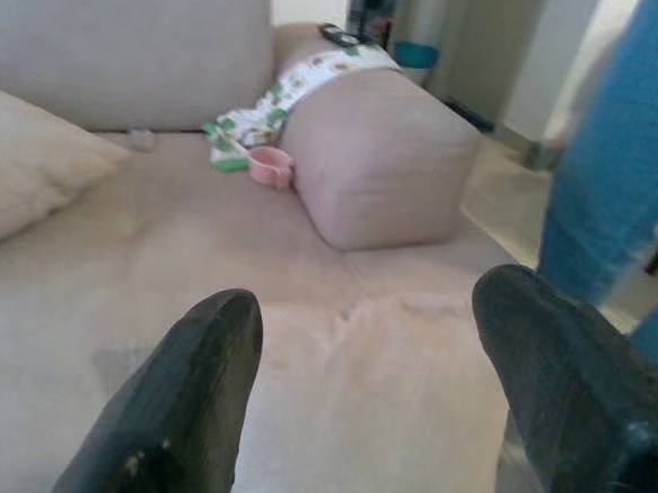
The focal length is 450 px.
Compare the depth of the surface at <289, 235> and the surface at <335, 362>; which is closer to the camera?
[A] the surface at <335, 362> [B] the surface at <289, 235>
Answer:
A
What is the distance between the camera and the surface at <330, 52>?
[A] 87 centimetres [B] 132 centimetres
Answer:
A
Report the depth value at the surface at <224, 179>.
[A] 128 centimetres [B] 46 centimetres [C] 77 centimetres
Answer:
C
How much distance separates the camera from the surface at <230, 339>?
[A] 8 centimetres [B] 5 centimetres
Answer:
A
When you look at this picture and think about how far things are from the camera, which would you say is nearer, the surface at <509, 332> or the surface at <597, 124>?
[A] the surface at <597, 124> [B] the surface at <509, 332>
Answer:
B
What distance separates the surface at <509, 332> from the surface at <224, 179>?
[A] 146 centimetres [B] 36 centimetres [C] 18 centimetres [D] 73 centimetres
Answer:
D
